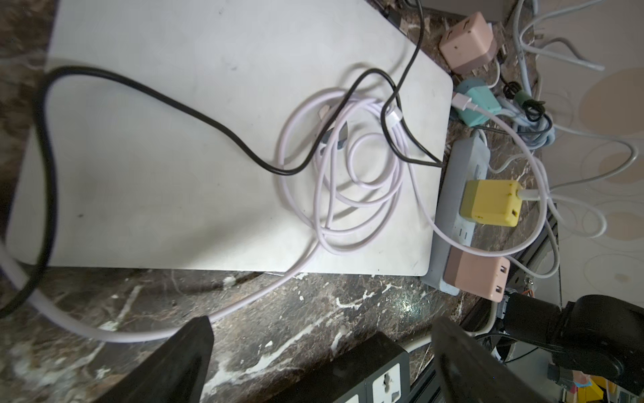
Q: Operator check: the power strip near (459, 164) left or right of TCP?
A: From what I can see, right.
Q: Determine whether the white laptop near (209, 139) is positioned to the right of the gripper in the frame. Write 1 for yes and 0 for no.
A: 0
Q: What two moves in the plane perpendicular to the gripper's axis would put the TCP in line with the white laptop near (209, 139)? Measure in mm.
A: Shift 65 millimetres to the left and 58 millimetres up.
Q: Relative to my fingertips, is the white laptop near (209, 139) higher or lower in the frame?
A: The white laptop near (209, 139) is higher in the frame.
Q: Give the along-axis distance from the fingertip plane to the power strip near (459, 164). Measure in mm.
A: Approx. 197 millimetres.
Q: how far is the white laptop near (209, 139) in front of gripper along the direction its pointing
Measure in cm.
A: 7.2 centimetres along the approach axis.
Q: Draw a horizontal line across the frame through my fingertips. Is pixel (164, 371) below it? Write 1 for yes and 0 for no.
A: 1.
